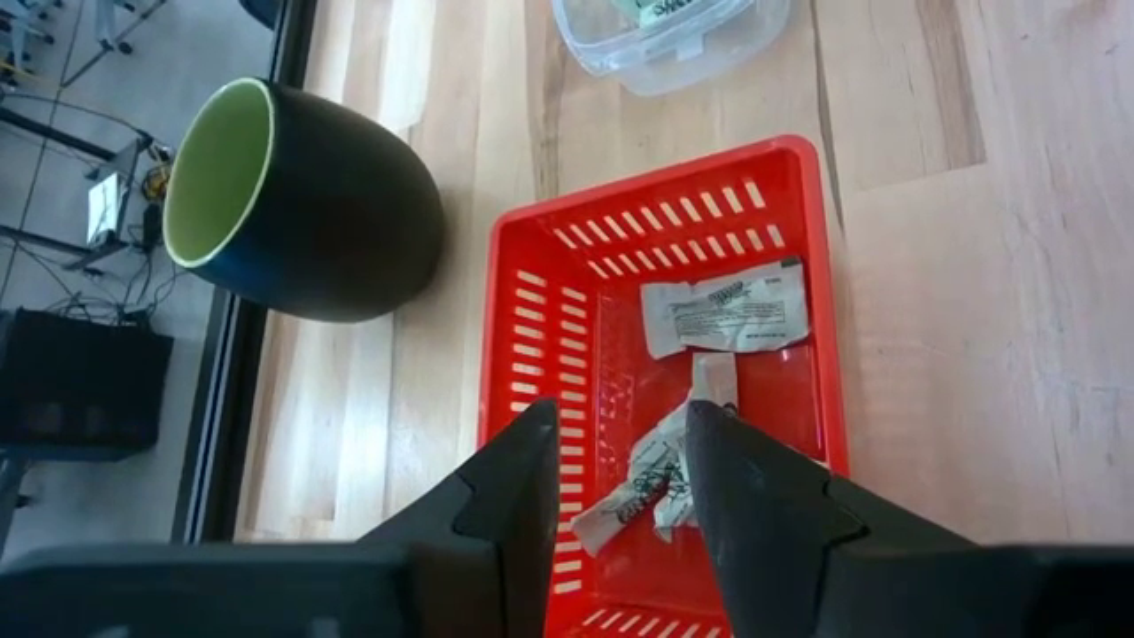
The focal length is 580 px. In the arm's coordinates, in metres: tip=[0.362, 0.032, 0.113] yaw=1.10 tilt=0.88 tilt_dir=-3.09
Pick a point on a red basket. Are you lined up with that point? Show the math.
Red basket: pixel (714, 215)
Going straight down, the gripper lands at: (766, 481)
Gap right in the image: about 0.004 m
Gap up in the image: about 0.081 m
Image right, in the arm's axes = (cos(yaw), sin(yaw)) = (cos(1.10), sin(1.10)) = (0.454, 0.891)
Image up, in the arm's axes = (-sin(yaw), cos(yaw)) = (-0.891, 0.454)
Move = gap right * image right + gap up * image up = 0.004 * (0.454, 0.891) + 0.081 * (-0.891, 0.454) = (-0.070, 0.040) m
Target = tip + move = (0.362, 0.032) + (-0.070, 0.040) = (0.292, 0.072) m
Length of the move = sqrt((-0.070)^2 + 0.040^2) = 0.081 m
Lined up (within 0.02 m)? 0.081 >= 0.02, so no
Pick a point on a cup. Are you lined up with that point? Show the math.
Cup: pixel (305, 224)
Going straight down, the gripper lands at: (766, 481)
Gap right in the image: about -0.148 m
Gap up in the image: about 0.101 m
Image right, in the arm's axes = (cos(yaw), sin(yaw)) = (cos(1.10), sin(1.10)) = (0.454, 0.891)
Image up, in the arm's axes = (-sin(yaw), cos(yaw)) = (-0.891, 0.454)
Move = gap right * image right + gap up * image up = -0.148 * (0.454, 0.891) + 0.101 * (-0.891, 0.454) = (-0.157, -0.086) m
Target = tip + move = (0.362, 0.032) + (-0.157, -0.086) = (0.205, -0.054) m
Length of the move = sqrt((-0.157)^2 + (-0.086)^2) = 0.179 m
Lined up (within 0.02 m)? 0.179 >= 0.02, so no
